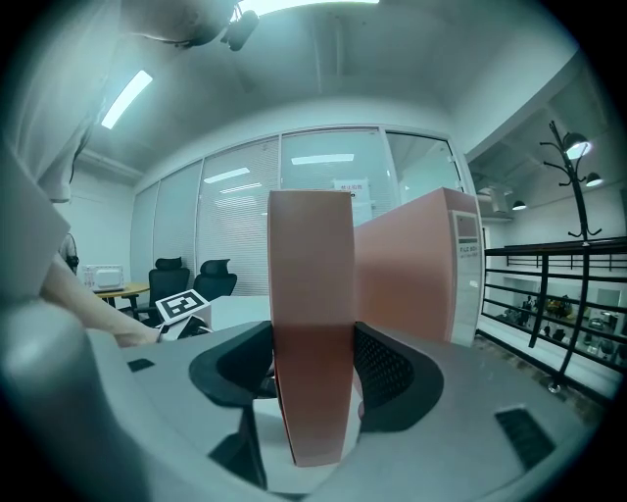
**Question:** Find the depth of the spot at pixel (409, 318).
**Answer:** About 131 millimetres

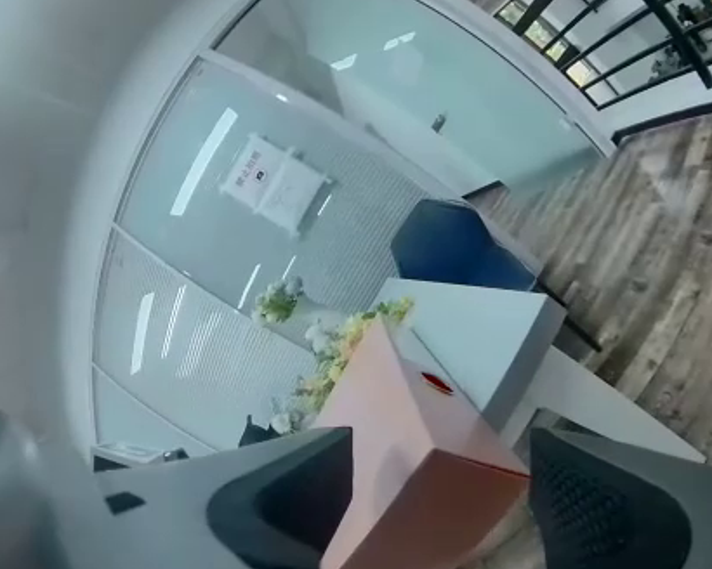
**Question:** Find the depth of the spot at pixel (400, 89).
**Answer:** About 1814 millimetres

